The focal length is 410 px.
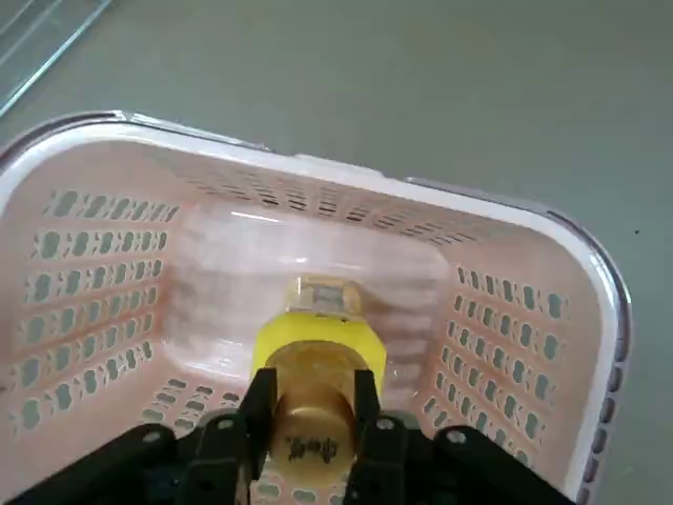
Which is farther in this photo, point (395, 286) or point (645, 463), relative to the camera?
point (645, 463)

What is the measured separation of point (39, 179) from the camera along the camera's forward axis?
0.574ft

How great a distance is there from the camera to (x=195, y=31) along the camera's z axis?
1.091 ft

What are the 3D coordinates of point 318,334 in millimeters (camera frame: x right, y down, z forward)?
(-9, 34, 184)

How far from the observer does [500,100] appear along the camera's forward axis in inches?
13.73

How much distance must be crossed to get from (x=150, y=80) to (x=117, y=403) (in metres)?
0.252

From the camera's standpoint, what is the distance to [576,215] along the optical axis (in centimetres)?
36.0

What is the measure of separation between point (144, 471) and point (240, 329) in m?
0.255

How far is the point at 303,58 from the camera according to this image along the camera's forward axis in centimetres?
33.8

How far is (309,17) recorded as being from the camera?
33.6 centimetres

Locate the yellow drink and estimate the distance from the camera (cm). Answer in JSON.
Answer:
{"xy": [319, 343], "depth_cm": 17.8}

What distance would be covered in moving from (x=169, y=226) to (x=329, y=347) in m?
0.203

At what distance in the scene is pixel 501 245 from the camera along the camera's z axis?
227mm

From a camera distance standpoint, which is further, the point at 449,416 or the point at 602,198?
the point at 602,198

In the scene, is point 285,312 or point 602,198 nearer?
point 285,312

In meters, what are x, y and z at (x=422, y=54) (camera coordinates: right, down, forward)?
(0.071, -0.173, 0.343)

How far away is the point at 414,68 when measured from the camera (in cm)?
34.3

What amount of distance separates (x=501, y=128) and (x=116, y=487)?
1.186 ft
